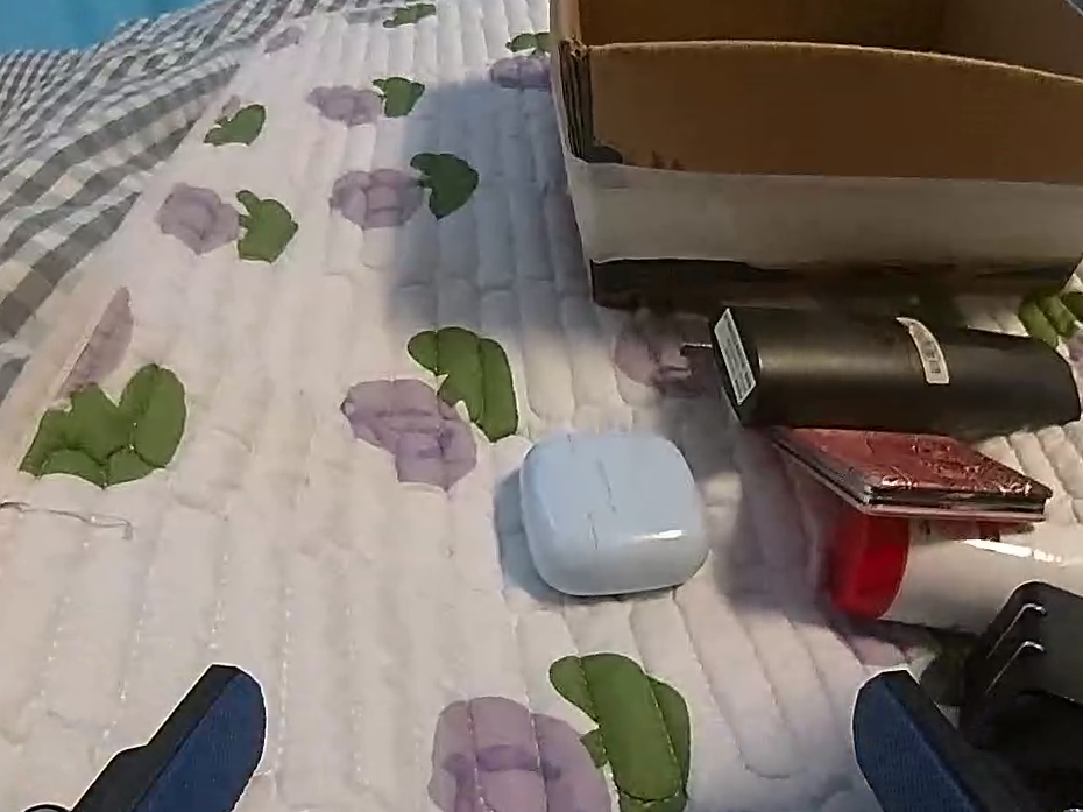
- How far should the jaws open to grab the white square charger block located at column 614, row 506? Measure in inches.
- I'd say 1.9 inches.
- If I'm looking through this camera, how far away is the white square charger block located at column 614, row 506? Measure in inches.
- About 7.4 inches from the camera.
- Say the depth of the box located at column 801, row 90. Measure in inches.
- It's roughly 6.8 inches from the lens.
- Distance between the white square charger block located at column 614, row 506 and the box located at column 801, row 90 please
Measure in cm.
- Around 12.9 centimetres.
